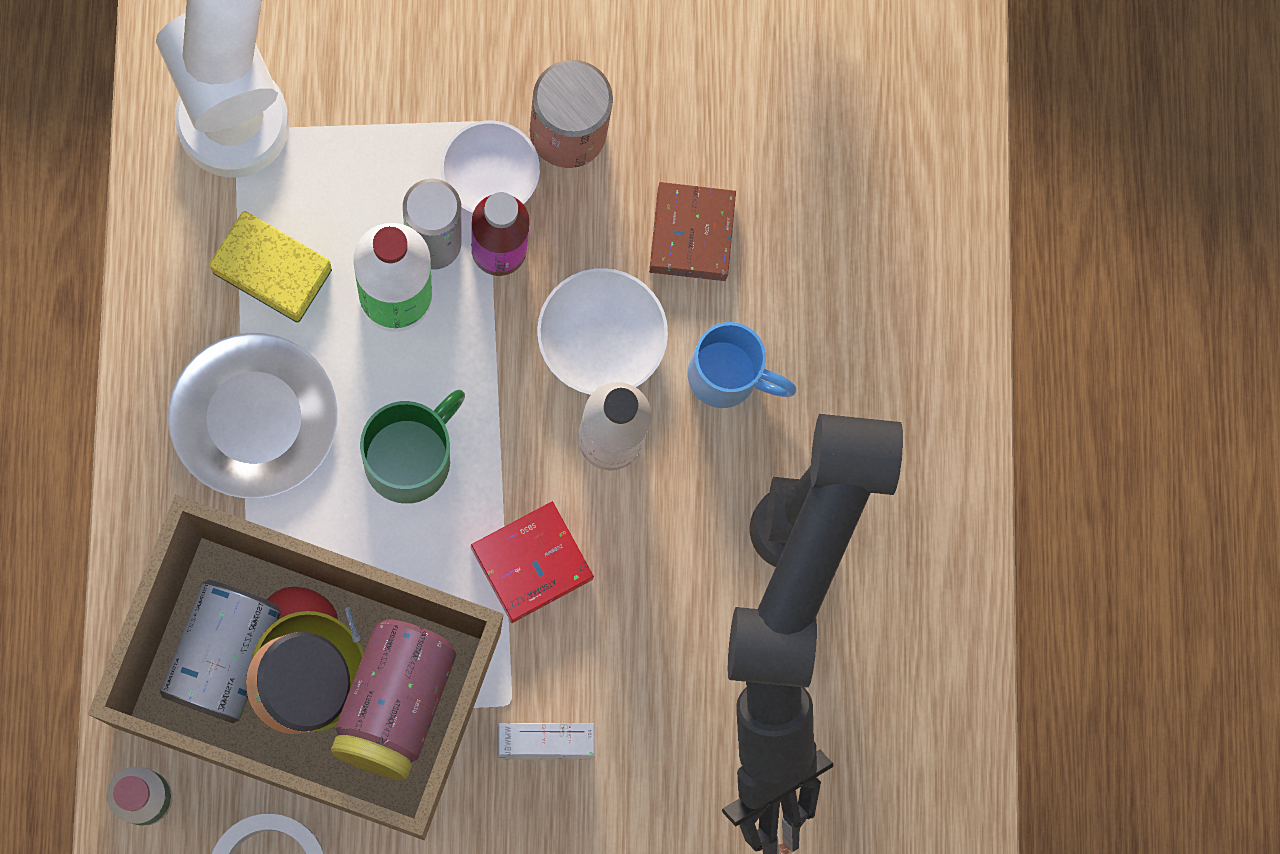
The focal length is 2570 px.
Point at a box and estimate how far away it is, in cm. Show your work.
Location: (546, 741)
Opposite edges: (498, 741), (594, 741)
Size in pixels = 594 - 498 = 96 px
Actual size ≈ 8.5 cm
Depth = focal length * actual size / size in pixels = 2570 * 8.5 / 96 = 227.6 cm
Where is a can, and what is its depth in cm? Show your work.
Location: (570, 113)
Opposite edges: (531, 110), (609, 117)
Size in pixels = sqrt((609 - 531)^2 + (117 - 110)^2) = 78 px
Actual size ≈ 7.1 cm
Depth = focal length * actual size / size in pixels = 2570 * 7.1 / 78 = 233.9 cm
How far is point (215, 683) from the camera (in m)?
2.222
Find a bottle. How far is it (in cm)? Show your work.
Location: (139, 796)
Opposite edges: (130, 822), (148, 769)
Size in pixels = sqrt((148 - 130)^2 + (822 - 769)^2) = 56 px
Actual size ≈ 4.8 cm
Depth = focal length * actual size / size in pixels = 2570 * 4.8 / 56 = 220.3 cm
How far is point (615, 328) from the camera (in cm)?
243.2
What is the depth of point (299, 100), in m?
2.455
